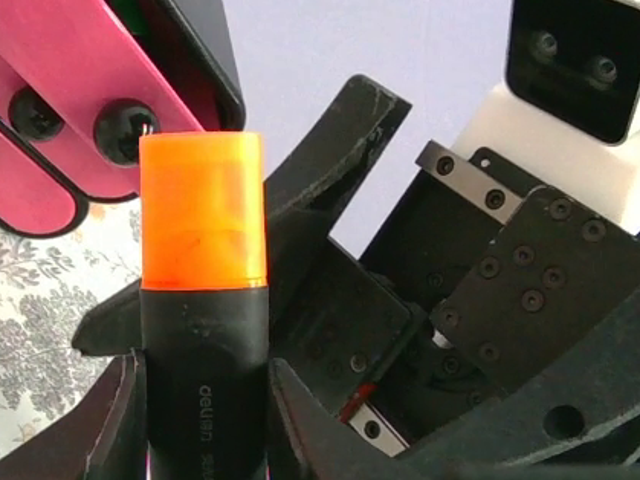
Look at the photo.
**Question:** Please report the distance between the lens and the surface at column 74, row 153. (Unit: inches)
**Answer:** Close to 15.0 inches.

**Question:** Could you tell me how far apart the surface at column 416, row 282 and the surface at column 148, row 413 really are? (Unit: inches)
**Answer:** ~4.2 inches

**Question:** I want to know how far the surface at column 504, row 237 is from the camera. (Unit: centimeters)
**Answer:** Looks like 18.9 centimeters.

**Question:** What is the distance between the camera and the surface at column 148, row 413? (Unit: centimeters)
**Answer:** 13.5 centimeters.

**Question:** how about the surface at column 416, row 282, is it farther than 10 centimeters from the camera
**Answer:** Yes.

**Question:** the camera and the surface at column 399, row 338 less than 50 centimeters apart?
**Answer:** Yes.

